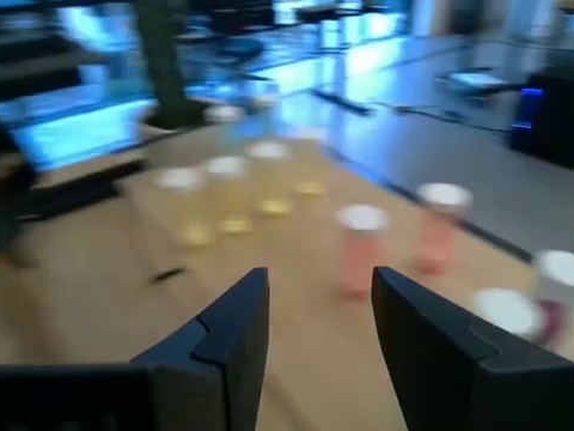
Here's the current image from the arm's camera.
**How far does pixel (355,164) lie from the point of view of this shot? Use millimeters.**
2412 mm

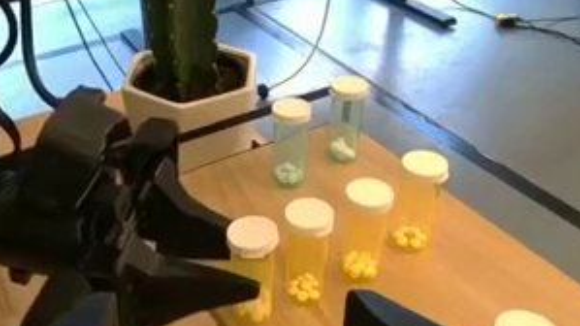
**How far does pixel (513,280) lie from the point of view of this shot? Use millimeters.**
399 mm

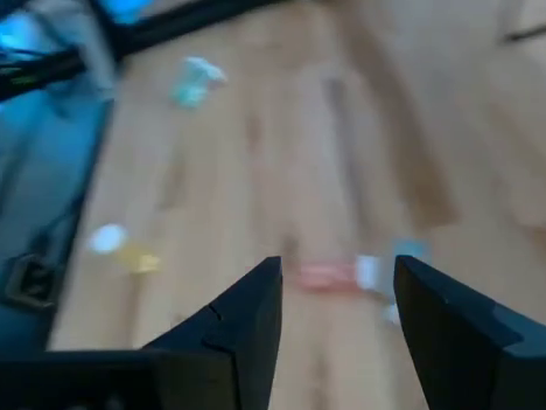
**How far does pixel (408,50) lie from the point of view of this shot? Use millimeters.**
432 mm

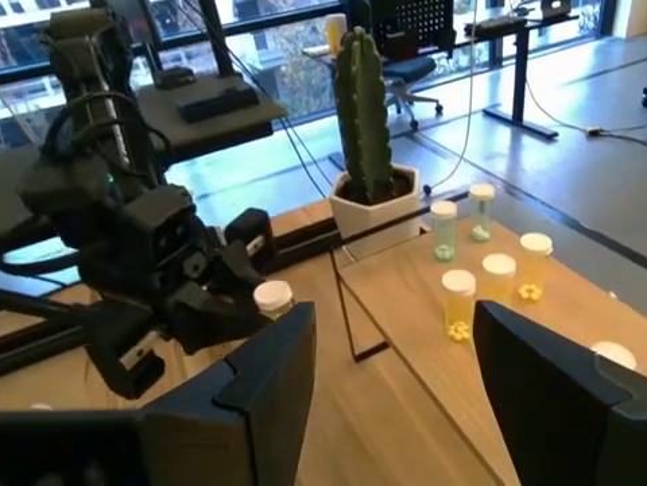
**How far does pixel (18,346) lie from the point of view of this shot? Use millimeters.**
686 mm

